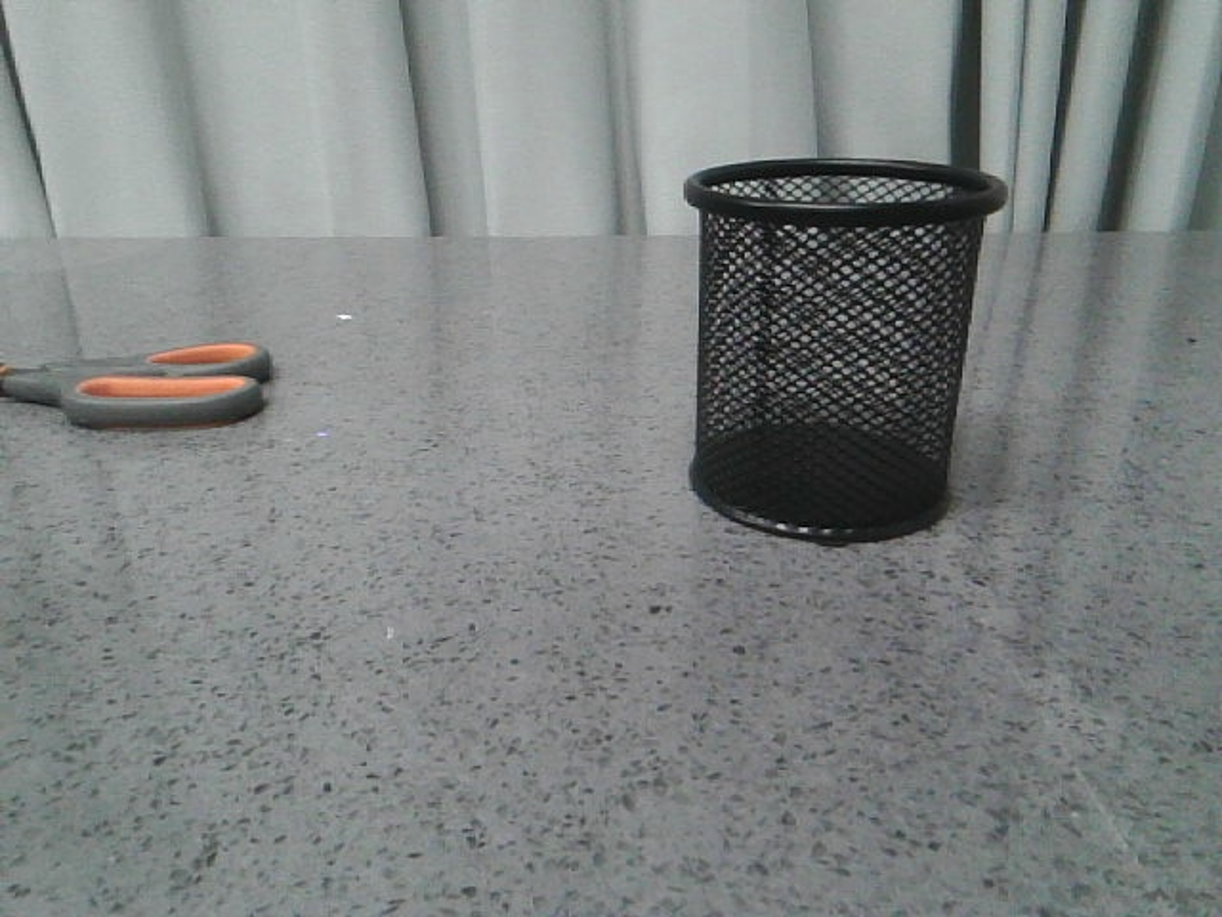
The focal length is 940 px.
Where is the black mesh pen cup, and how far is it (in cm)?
(835, 337), 24.9 cm
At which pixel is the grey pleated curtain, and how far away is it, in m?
(119, 117), 0.637 m
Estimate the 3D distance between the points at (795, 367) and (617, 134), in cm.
49.5
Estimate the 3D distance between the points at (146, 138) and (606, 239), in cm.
32.2
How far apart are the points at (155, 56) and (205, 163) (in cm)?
8.1
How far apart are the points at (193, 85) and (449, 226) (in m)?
0.202
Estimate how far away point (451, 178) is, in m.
0.703
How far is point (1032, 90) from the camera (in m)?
0.649
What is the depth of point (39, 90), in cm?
63.2
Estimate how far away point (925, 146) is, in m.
0.681
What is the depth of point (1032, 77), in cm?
64.6
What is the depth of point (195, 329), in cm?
69.8
